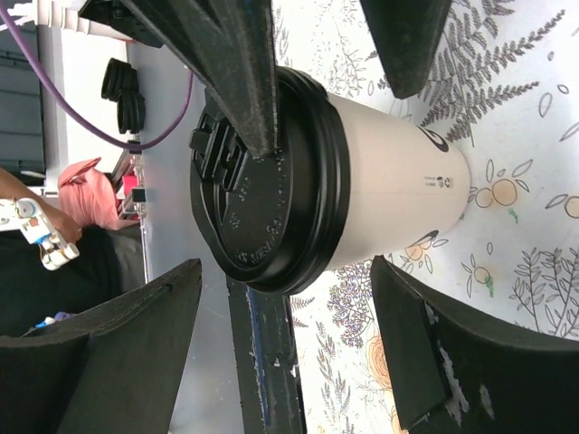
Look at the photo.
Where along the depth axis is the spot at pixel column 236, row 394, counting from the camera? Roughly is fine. 17 in
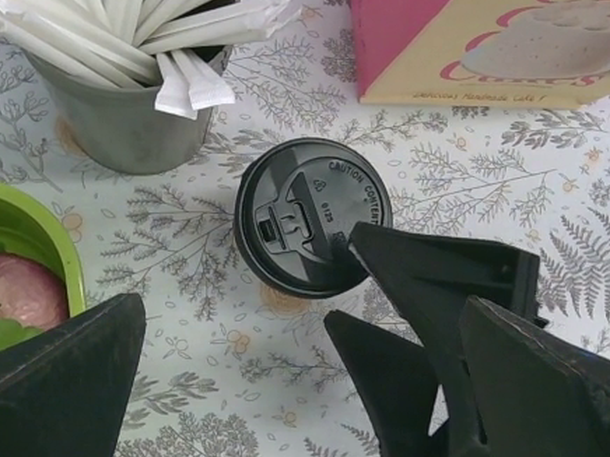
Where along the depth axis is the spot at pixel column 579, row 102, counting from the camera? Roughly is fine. 18 in
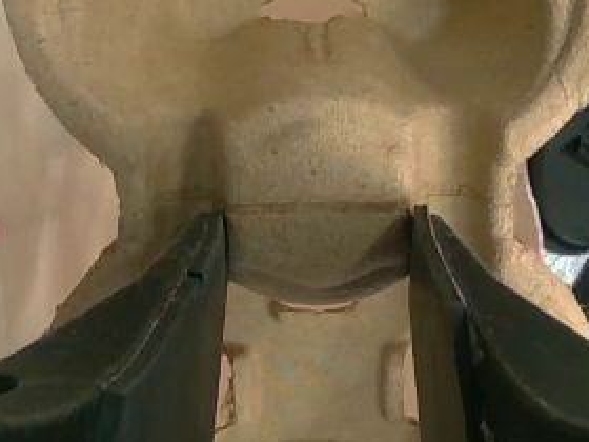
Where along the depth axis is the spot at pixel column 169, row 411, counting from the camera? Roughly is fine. 4 in
